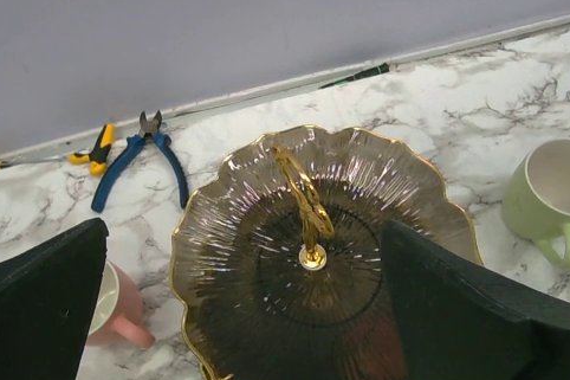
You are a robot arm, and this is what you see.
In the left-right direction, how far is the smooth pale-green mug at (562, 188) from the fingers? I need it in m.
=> 0.312 metres right
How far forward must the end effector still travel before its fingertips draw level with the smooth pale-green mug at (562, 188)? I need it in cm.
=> 20.5 centimetres
